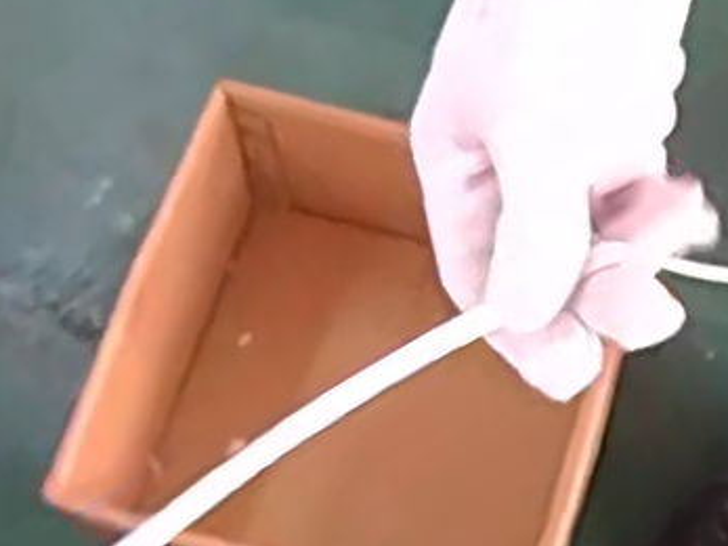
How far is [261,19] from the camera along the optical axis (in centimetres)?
121.7

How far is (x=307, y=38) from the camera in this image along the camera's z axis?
122.0cm

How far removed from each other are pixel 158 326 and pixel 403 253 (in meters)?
0.216

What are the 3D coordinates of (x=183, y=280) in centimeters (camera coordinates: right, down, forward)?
(-11.8, 0.6, 91.0)

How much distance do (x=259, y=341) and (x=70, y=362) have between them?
15.1 centimetres

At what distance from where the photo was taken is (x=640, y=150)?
0.455 m

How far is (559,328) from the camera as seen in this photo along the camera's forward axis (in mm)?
415

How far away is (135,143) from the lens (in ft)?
3.760

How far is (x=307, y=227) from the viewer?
106.9cm

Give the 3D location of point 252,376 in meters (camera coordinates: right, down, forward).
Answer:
(-0.083, 0.080, 1.029)

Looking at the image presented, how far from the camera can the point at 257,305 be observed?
41.98 inches

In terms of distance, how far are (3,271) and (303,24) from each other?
13.31 inches

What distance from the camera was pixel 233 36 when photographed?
1.209m

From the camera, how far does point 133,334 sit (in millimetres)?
891

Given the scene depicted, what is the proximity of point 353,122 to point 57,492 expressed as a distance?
315mm

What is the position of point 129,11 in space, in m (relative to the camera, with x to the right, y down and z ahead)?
(-0.200, -0.222, 1.208)
